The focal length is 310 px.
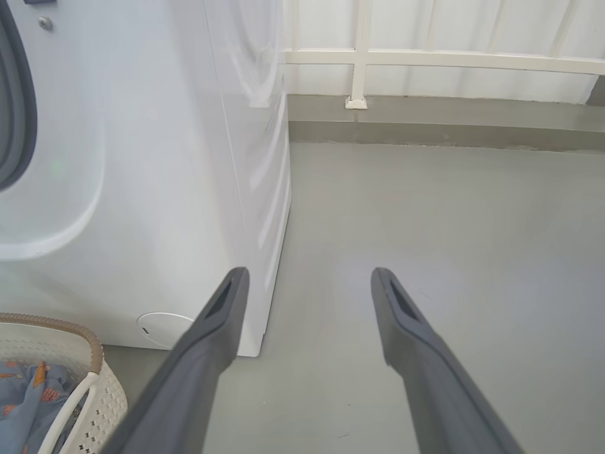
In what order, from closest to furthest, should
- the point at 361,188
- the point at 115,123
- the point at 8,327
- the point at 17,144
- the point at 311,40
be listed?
the point at 115,123
the point at 17,144
the point at 8,327
the point at 361,188
the point at 311,40

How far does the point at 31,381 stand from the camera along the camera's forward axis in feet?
1.179

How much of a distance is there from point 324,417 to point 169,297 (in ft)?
0.807

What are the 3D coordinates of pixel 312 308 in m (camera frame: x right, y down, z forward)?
(0.016, 0.136, 0.521)

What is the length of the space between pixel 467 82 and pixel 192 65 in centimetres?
111.8

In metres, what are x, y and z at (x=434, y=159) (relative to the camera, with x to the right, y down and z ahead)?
(0.381, -0.195, 0.901)

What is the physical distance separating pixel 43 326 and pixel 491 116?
1.177 metres

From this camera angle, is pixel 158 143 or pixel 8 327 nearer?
pixel 158 143

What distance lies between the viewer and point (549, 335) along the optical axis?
0.475 meters

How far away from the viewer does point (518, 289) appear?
21.40 inches

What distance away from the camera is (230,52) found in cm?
25.2

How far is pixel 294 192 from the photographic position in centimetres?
77.9

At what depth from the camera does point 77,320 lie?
1.323 ft

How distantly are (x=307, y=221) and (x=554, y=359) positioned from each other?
0.481 meters

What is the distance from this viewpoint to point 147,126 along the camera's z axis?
0.684 feet

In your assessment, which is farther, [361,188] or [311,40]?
[311,40]

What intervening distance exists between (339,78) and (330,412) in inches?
37.38

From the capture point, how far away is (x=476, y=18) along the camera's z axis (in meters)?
0.865

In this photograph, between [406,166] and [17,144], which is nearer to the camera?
[17,144]

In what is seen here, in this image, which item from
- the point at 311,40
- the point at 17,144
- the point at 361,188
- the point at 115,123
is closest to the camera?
the point at 115,123

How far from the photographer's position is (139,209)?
0.261 m

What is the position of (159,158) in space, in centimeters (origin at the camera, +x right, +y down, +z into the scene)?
(-10.4, -5.0, 22.5)

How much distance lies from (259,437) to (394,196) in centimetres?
57.7
